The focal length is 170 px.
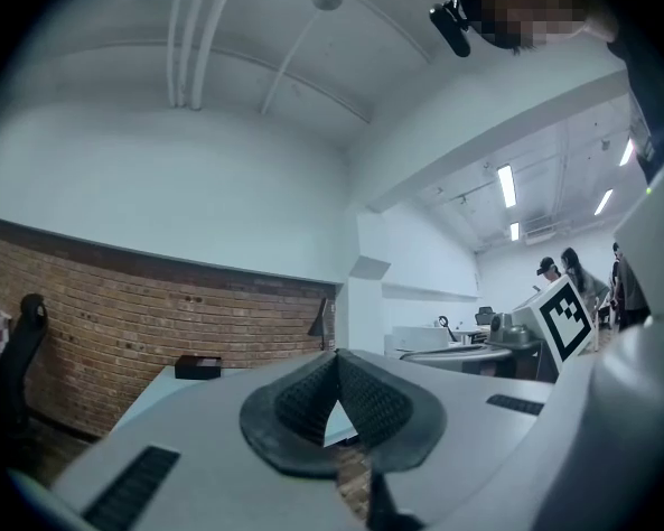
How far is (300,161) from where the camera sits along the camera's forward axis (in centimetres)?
147.4

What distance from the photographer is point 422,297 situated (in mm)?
2337

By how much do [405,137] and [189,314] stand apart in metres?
2.119

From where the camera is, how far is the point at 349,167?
1784mm

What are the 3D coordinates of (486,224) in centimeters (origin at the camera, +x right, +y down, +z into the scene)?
(373.7, -100.7, 318.9)

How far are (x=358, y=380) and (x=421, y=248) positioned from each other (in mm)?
2700

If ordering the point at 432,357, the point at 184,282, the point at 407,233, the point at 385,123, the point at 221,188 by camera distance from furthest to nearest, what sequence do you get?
the point at 407,233, the point at 385,123, the point at 221,188, the point at 184,282, the point at 432,357

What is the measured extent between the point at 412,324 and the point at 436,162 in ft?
6.209

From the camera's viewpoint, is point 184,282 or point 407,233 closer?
point 184,282

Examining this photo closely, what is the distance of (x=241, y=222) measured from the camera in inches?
42.00

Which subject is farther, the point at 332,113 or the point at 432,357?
the point at 332,113

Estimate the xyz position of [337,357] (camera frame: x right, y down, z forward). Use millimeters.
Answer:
(4, 62, 105)

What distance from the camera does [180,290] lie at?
0.870 metres

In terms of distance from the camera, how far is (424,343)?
53.33 inches

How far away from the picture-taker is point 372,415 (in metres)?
0.065

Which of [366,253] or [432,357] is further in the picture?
[366,253]

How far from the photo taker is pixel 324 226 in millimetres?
1456

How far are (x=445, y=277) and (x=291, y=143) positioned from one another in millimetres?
3056

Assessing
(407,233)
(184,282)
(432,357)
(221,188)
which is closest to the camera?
(432,357)

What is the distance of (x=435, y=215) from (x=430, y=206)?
37.8 cm

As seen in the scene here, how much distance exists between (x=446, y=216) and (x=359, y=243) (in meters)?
2.847

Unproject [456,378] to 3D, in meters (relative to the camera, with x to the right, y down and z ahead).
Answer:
(0.051, 0.046, 0.052)

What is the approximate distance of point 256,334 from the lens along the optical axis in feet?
3.553
